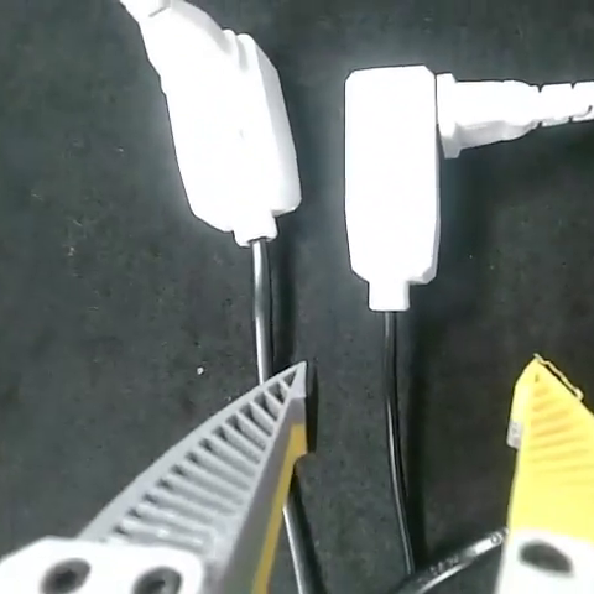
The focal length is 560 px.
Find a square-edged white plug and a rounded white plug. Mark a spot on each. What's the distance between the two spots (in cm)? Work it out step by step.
Square-edged white plug: at (391, 173), depth ≈ 12.1 cm
Rounded white plug: at (223, 119), depth ≈ 13.8 cm
Gap in the image plane ≈ 4.3 cm
Depth gap = 13.8 − 12.1 = 1.7 cm
Straight-line distance = √(gap in the image plane² + depth gap²) = √(4.3² + 1.7²) = 4.6 cm
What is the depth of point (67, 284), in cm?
16.8
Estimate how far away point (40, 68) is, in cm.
17.5
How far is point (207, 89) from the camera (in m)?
0.14
